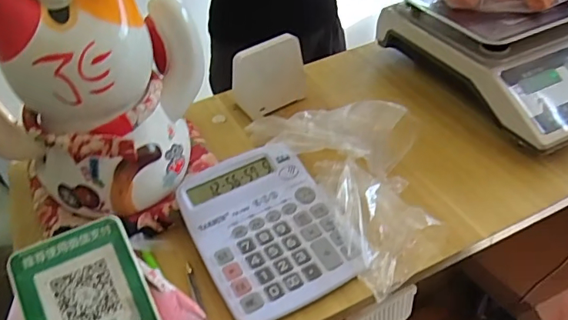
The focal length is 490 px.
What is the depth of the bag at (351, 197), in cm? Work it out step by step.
Opposite edges: (266, 116), (398, 288)
Real size ≈ 23.4 cm
Size in pixels = √((398 − 266)² + (288 − 116)²) = 217 px
Distance = focal length × real size / size in pixels = 490 × 23.4 / 217 = 52.8 cm
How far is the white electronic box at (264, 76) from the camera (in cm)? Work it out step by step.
Opposite edges: (231, 92), (303, 63)
Real size ≈ 10.3 cm
Size in pixels = √((303 − 231)² + (92 − 63)²) = 78 px
Distance = focal length × real size / size in pixels = 490 × 10.3 / 78 = 64.7 cm
